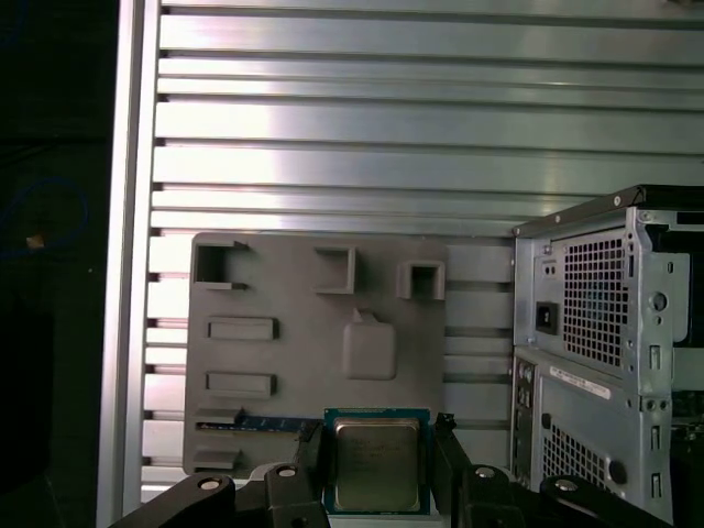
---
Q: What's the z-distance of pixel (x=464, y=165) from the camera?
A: I'd estimate 38.3 cm.
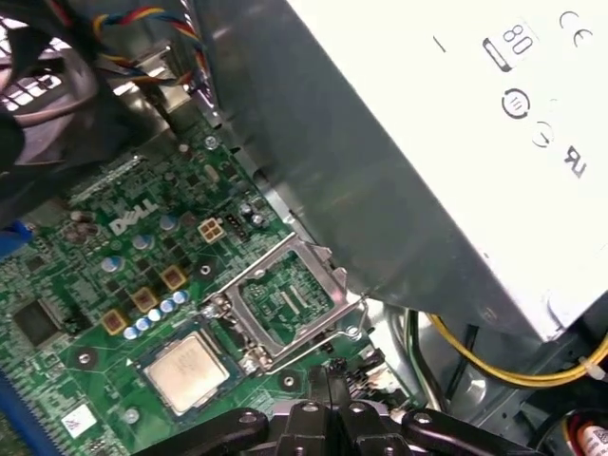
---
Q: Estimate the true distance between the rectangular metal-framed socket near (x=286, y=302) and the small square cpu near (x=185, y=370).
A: The distance is about 6.2 cm.
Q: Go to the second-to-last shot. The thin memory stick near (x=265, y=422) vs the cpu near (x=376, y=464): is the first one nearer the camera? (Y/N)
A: N
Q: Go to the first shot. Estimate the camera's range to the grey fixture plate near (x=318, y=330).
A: It's about 37.2 cm away.
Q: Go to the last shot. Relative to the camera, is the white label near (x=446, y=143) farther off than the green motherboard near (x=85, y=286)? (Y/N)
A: N
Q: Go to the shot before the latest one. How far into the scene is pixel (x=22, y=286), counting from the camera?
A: 124.2 cm, roughly.
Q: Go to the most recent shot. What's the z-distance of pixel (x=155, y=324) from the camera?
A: Roughly 19.7 cm.
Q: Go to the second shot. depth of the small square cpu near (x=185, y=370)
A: 19.2 cm or so.
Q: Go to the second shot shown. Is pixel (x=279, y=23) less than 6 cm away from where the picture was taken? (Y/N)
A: N
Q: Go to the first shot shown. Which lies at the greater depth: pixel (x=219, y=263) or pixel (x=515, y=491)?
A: Pixel (x=219, y=263) is deeper.
